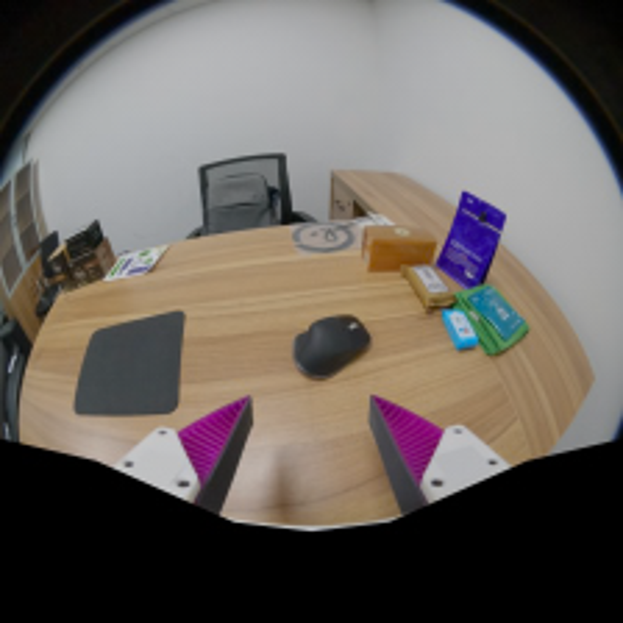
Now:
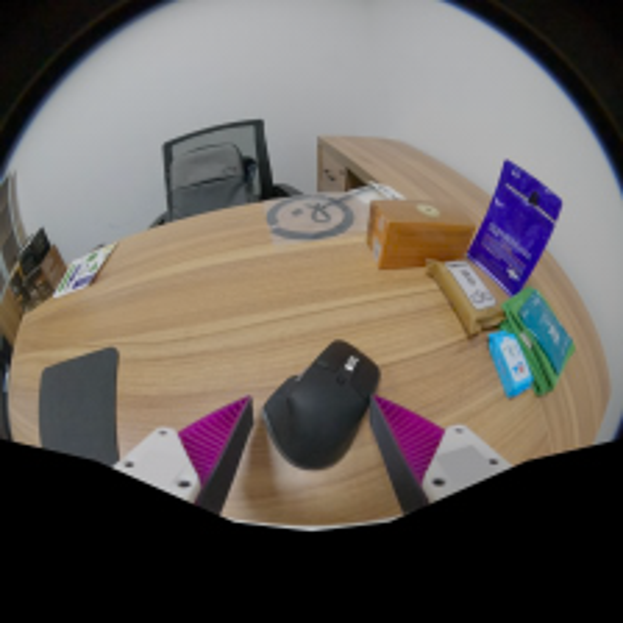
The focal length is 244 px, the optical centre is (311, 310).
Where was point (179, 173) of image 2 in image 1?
[214, 195]
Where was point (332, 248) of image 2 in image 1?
[337, 258]
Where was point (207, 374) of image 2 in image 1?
[256, 323]
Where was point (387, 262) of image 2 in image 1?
[373, 267]
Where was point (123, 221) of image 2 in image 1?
[150, 232]
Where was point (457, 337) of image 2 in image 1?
[418, 311]
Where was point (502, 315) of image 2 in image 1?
[452, 299]
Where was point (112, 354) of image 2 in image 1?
[179, 315]
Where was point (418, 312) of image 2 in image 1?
[392, 296]
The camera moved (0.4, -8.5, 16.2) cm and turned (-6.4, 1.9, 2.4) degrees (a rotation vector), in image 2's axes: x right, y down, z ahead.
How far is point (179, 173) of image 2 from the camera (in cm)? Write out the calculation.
Same point in image 1: (214, 195)
Lens distortion: too large to triangulate
Estimated depth: about 65.7 cm
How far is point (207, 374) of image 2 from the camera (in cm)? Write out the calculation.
Same point in image 1: (256, 323)
Lens distortion: too large to triangulate
Estimated depth: about 22.9 cm
